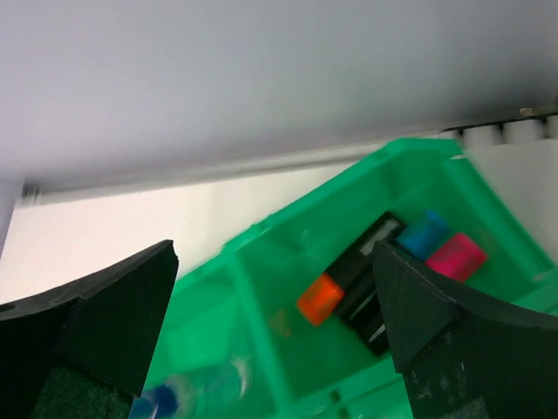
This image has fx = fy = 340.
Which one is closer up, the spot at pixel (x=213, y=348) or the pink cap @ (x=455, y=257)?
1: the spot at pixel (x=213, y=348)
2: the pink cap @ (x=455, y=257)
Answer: 2: the pink cap @ (x=455, y=257)
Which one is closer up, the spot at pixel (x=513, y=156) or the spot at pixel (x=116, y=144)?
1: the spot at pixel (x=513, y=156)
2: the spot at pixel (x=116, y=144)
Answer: 1: the spot at pixel (x=513, y=156)
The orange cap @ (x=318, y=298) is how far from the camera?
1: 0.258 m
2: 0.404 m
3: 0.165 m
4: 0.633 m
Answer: 1: 0.258 m
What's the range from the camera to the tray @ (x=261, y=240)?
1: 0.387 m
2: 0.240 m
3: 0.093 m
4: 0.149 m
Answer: 2: 0.240 m
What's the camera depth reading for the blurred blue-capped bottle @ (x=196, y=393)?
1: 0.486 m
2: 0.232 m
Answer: 2: 0.232 m
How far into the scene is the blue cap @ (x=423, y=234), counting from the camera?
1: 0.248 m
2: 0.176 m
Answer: 1: 0.248 m
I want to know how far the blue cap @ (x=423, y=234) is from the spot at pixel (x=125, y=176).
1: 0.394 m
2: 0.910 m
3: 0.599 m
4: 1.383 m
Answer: 1: 0.394 m
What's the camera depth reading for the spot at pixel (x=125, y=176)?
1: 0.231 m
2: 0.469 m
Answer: 2: 0.469 m
